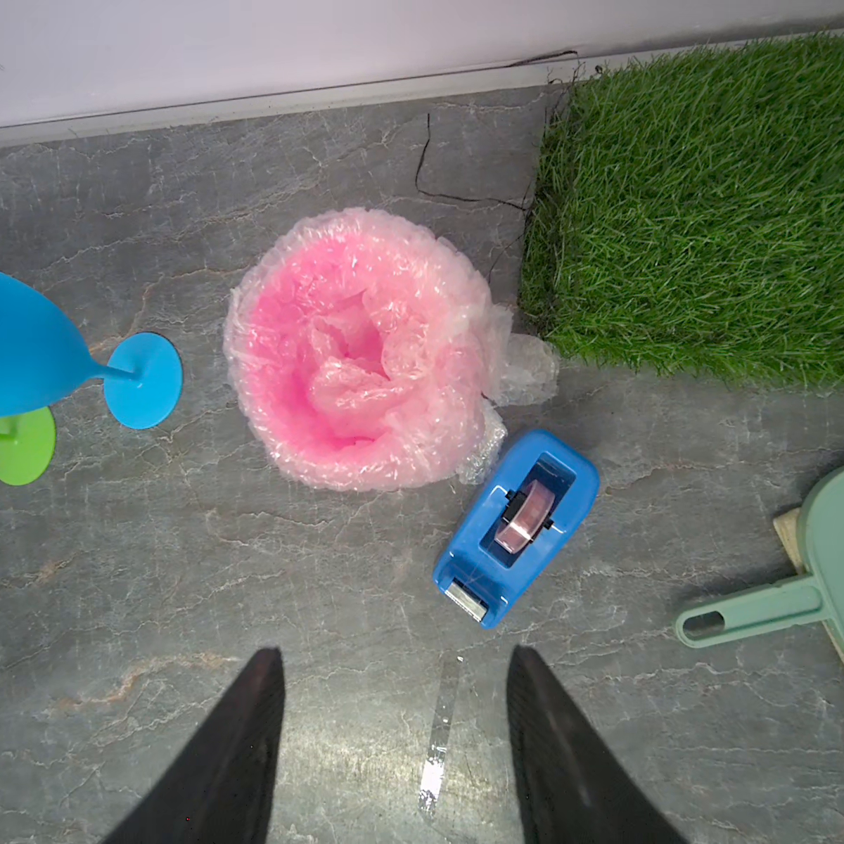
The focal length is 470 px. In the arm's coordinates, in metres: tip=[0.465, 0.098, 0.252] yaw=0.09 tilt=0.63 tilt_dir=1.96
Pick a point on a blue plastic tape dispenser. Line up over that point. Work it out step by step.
Blue plastic tape dispenser: at (515, 526)
Where the gripper would land: (462, 545)
Gap right in the picture ≈ 0.032 m
Gap up in the picture ≈ 0.015 m
Picture right, in the arm's axes = (cos(yaw), sin(yaw)) = (cos(0.09), sin(0.09)) = (0.996, 0.090)
Picture up, in the arm's axes = (-sin(yaw), cos(yaw)) = (-0.090, 0.996)
Move = gap right · picture right + gap up · picture up = 0.032 · (0.996, 0.090) + 0.015 · (-0.090, 0.996) = (0.031, 0.018) m
New position = tip + move = (0.465, 0.098) + (0.031, 0.018) = (0.496, 0.116) m
Length of the move = √(0.031² + 0.018²) = 0.036 m
Lined up already (within 0.02 m)? 0.036 ≥ 0.02, so no
